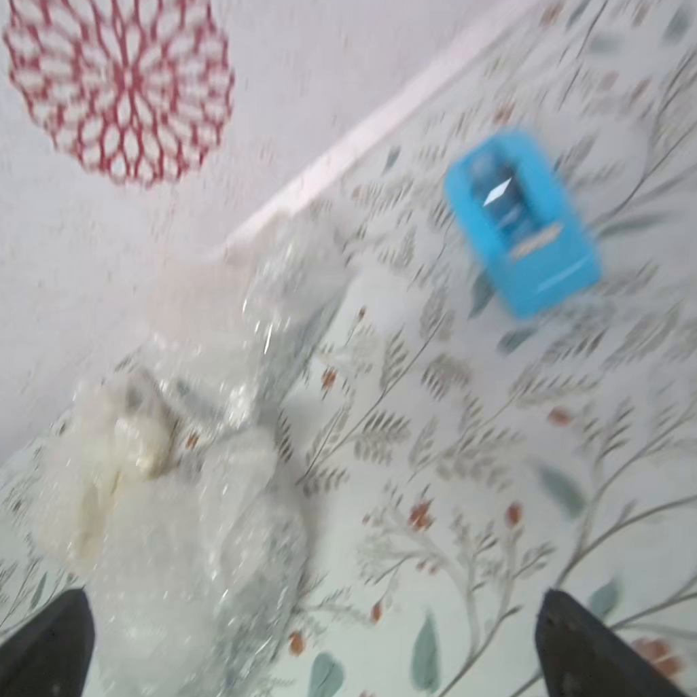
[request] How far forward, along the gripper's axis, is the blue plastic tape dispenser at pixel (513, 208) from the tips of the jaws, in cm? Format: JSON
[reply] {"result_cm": 20.1}
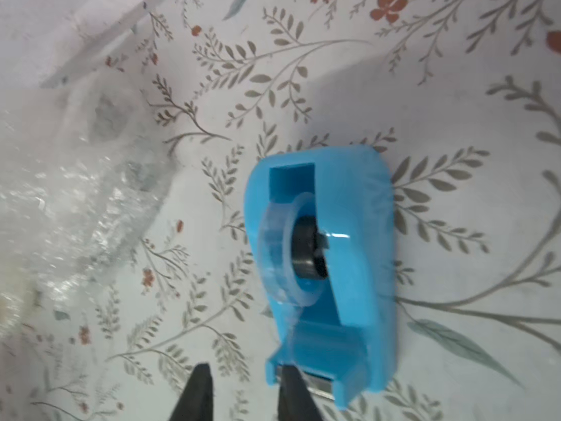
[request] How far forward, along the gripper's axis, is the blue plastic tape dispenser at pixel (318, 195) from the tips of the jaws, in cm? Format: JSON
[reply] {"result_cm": 5.4}
